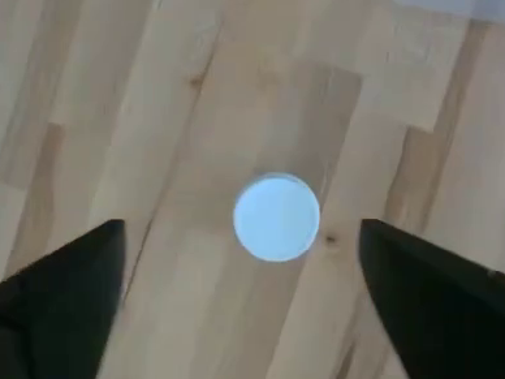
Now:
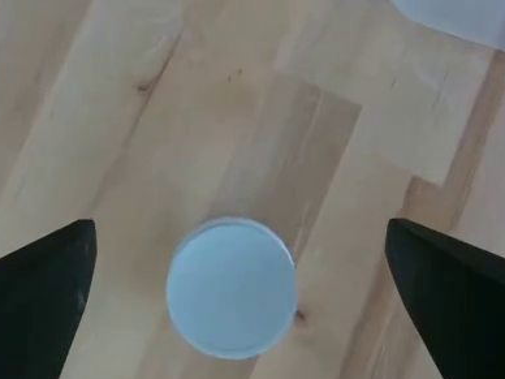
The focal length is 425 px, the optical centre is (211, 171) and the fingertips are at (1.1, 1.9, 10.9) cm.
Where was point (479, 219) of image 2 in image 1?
[464, 155]
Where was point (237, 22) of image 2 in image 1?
[261, 21]
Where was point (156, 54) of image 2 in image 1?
[201, 54]
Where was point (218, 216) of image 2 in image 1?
[262, 173]
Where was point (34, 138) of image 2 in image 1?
[119, 131]
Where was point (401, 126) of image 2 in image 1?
[397, 89]
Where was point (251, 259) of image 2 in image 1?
[290, 201]
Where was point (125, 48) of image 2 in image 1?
[177, 53]
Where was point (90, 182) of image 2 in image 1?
[164, 159]
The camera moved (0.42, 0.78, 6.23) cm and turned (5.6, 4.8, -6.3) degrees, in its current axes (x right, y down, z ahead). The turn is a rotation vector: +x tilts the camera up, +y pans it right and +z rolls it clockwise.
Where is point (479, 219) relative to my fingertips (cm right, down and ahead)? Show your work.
In image 1: (464, 155)
Lens distortion: small
Without the rotation = (464, 155) rotated by (-5.6, -4.8, 6.3) degrees = (417, 221)
Shift in x = 417 - 479 = -62 px
Pixels from centre = 417 - 211 = 206 px
Depth = (focal length · move right - pixels from centre · move ahead) / shift = (425 · 0.42 - 206 · 6.23) / (-62) = (178.5 - 1283.38) / (-62) = -1104.88 / (-62) = 17.8 cm
Right of the camera = (x - centre x) · depth / focal length = (479 - 211) · 17.8 / 425 = 11.2 cm
Down from the camera = (y - centre y) · depth / focal length = (219 - 171) · 17.8 / 425 = 2.0 cm
From the fingertips = (right, down, depth) - fingertips = (11.2, 2.0, 17.8) - (1.1, 1.9, 10.9) = (10.1, 0.1, 6.9) cm
Would closing now pinch that exact spot? no
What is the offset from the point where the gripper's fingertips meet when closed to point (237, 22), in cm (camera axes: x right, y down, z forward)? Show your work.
In image 1: (261, 21)
Lens distortion: small
Without the rotation = (261, 21) rotated by (-5.6, -4.8, 6.3) degrees = (238, 71)
Shift in y = 71 - 22 = 49 px
Pixels from centre = 71 - 171 = -100 px
Depth = (focal length · move down - pixels from centre · move ahead) / shift = (425 · 0.78 - (-100) · 6.23) / 49 = (331.5 - (-623)) / 49 = 954.5 / 49 = 19.5 cm
Right of the camera = (x - centre x) · depth / focal length = (237 - 211) · 19.5 / 425 = 1.2 cm
Down from the camera = (y - centre y) · depth / focal length = (22 - 171) · 19.5 / 425 = -6.8 cm
From the fingertips = (right, down, depth) - fingertips = (1.2, -6.8, 19.5) - (1.1, 1.9, 10.9) = (0.1, -8.7, 8.6) cm
Would closing now pinch that exact spot? no
